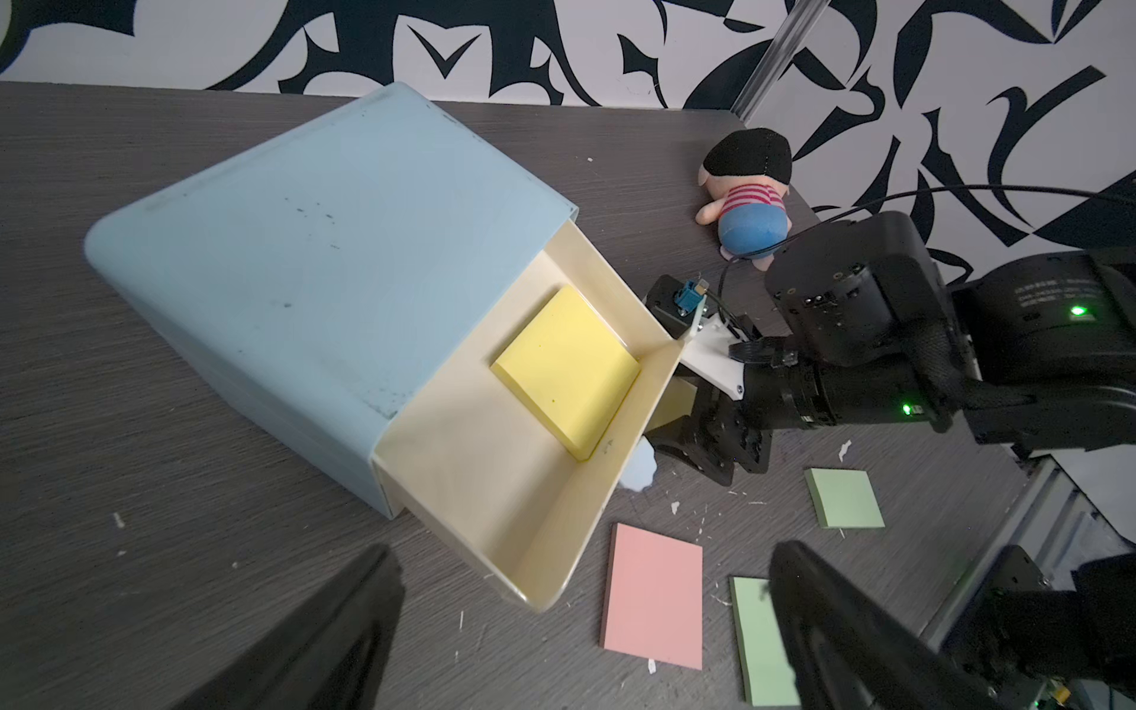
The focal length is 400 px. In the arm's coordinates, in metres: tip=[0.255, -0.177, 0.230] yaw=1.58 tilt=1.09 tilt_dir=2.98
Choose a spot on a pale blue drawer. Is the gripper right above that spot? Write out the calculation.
Pale blue drawer: pixel (306, 246)
Where the gripper would land: (476, 605)
Error right in the image ≈ -0.105 m
Error up in the image ≈ 0.112 m
Image right, in the arm's axes = (cos(yaw), sin(yaw)) = (cos(1.58), sin(1.58)) = (-0.009, 1.000)
Image up, in the arm's axes = (-sin(yaw), cos(yaw)) = (-1.000, -0.009)
Move = error right · image right + error up · image up = -0.105 · (-0.009, 1.000) + 0.112 · (-1.000, -0.009) = (-0.111, -0.106) m
New position = tip + move = (0.255, -0.177) + (-0.111, -0.106) = (0.144, -0.283) m
Length of the move = √((-0.111)² + (-0.106)²) = 0.153 m
Lined up (within 0.02 m)? 0.153 ≥ 0.02, so no
